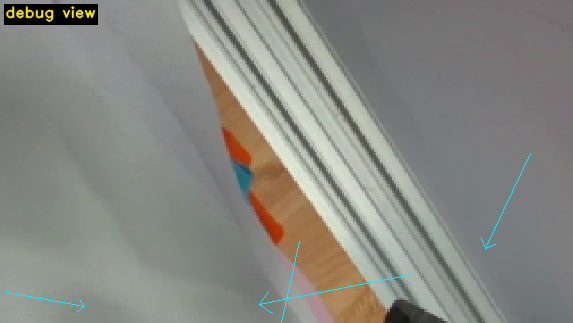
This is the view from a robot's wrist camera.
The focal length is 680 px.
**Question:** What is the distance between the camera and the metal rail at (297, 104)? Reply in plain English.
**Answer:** Estimated at 34.7 cm.

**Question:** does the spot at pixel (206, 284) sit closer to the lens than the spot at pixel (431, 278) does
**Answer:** Yes.

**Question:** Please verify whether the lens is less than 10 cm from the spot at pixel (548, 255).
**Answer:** No.

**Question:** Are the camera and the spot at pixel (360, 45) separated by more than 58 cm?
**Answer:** No.

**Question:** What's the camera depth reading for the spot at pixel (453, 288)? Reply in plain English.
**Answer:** Somewhere near 38.9 cm.

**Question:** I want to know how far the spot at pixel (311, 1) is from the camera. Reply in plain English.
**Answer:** It's roughly 34.7 cm from the lens.

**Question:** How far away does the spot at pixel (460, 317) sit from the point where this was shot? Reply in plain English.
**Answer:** About 39.3 cm from the camera.

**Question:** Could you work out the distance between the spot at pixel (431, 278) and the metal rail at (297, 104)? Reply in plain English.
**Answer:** roughly 12.3 cm

